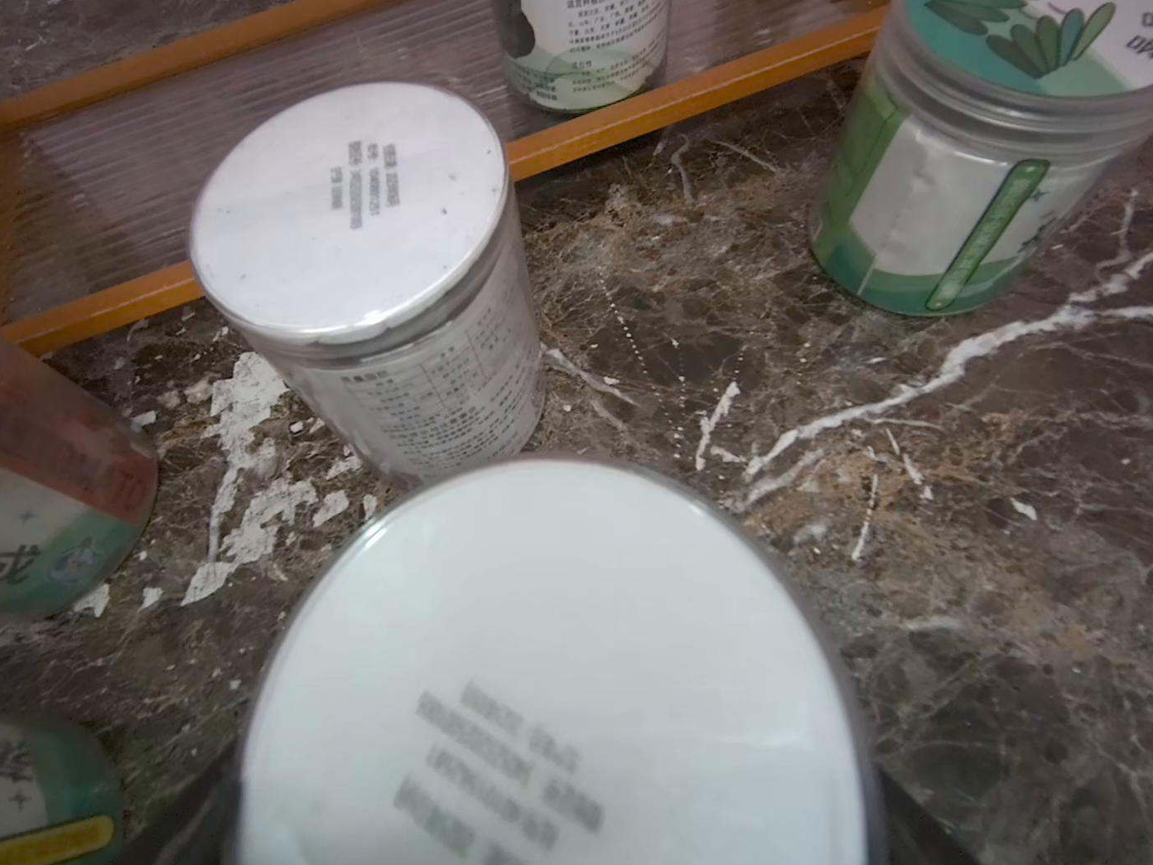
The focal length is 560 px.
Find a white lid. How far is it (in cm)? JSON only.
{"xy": [348, 210], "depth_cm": 13.8}
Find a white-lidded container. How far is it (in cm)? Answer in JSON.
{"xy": [359, 258], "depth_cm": 13.0}
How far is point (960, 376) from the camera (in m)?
0.207
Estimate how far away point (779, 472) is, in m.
0.199
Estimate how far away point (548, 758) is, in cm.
6.9
